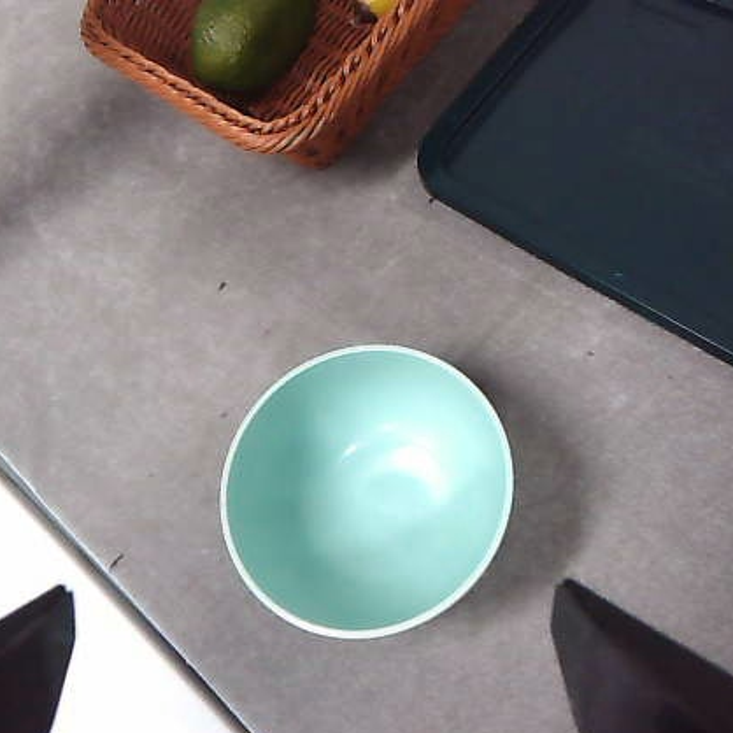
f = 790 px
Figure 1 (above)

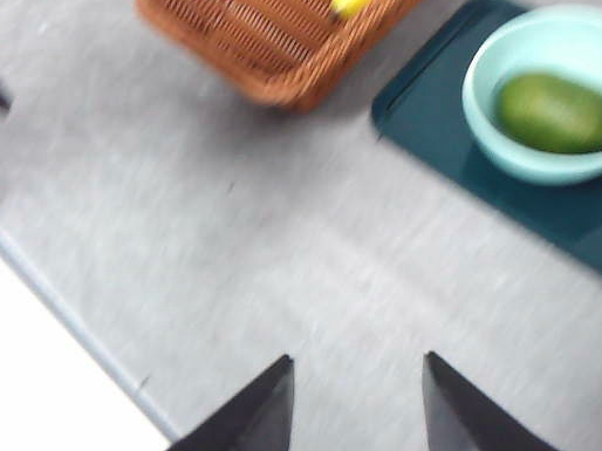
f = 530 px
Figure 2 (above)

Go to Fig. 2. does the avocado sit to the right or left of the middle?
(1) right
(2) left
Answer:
1
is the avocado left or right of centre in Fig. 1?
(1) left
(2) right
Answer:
1
